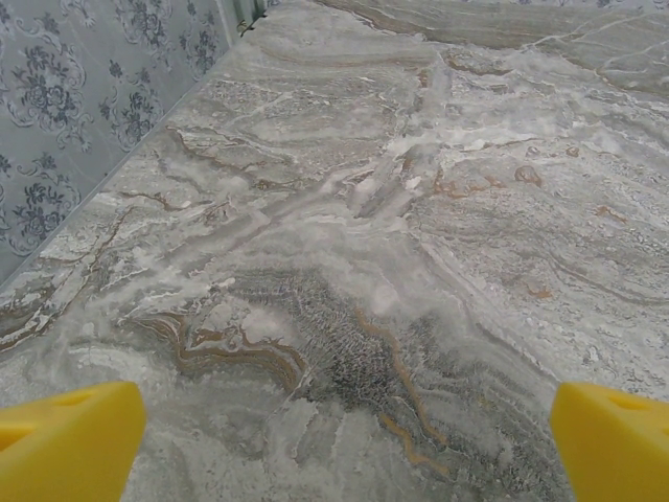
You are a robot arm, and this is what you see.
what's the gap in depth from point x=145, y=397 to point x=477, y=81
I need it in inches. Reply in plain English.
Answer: Roughly 4.7 in.
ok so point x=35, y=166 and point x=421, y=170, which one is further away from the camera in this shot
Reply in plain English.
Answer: Point x=35, y=166 sits farther back.
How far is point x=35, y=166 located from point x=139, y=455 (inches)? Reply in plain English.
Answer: About 8.7 in.
